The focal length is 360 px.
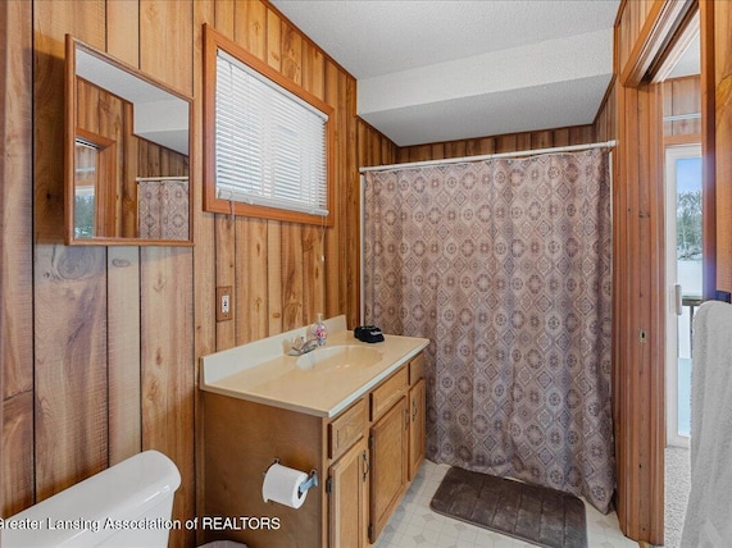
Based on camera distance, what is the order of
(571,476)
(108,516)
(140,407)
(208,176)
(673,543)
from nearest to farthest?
(108,516)
(140,407)
(208,176)
(673,543)
(571,476)

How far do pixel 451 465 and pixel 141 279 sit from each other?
212 cm

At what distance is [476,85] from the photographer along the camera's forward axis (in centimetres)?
215

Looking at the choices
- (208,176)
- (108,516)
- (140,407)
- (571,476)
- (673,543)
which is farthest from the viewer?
(571,476)

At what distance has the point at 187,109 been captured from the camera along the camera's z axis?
1349 millimetres

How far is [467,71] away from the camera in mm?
2175

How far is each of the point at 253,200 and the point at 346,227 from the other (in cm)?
88

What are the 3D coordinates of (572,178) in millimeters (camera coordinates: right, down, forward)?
(1171, -542, 2063)

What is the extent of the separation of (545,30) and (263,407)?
7.57 feet

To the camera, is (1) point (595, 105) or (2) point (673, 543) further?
(1) point (595, 105)

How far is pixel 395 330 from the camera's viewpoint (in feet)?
8.19

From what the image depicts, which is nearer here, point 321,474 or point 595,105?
point 321,474

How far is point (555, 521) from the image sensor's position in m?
1.85

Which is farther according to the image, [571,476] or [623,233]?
[571,476]

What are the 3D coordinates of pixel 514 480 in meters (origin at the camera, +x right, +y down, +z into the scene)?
(0.89, 1.25, 2.18)

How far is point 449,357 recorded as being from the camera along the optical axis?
92.3 inches

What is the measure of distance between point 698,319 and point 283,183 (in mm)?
1663

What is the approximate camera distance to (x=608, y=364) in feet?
6.67

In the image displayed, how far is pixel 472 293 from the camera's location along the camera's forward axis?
89.4 inches

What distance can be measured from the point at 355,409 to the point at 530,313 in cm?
129

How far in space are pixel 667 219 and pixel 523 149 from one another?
104cm

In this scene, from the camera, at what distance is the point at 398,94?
2.34 meters

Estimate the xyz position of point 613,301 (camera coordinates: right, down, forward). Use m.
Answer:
(1.35, 0.15, 1.98)
